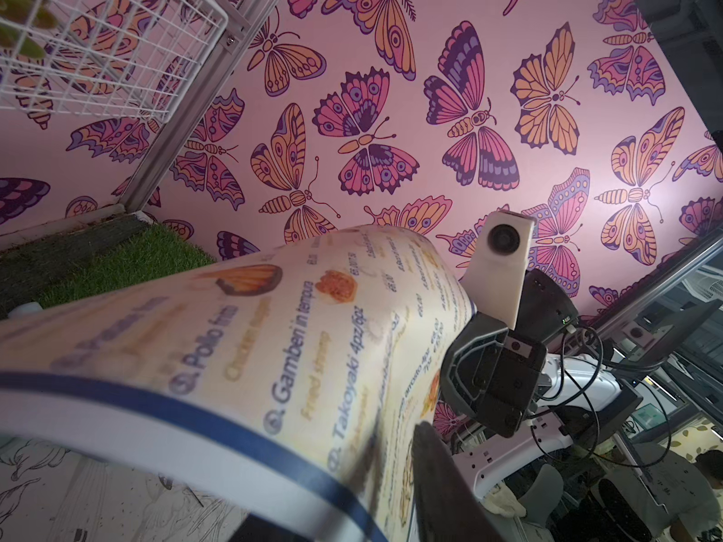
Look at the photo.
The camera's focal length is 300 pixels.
Input: From the viewpoint of this shot, is pixel (471, 274) under 10cm away? Answer yes or no.
Output: No.
Input: From the viewpoint of this shot, is pixel (403, 152) under 100cm away? Answer yes or no.
Output: Yes.
Input: From the viewpoint of this shot, is pixel (274, 193) under 97cm away? Answer yes or no.
Output: Yes.
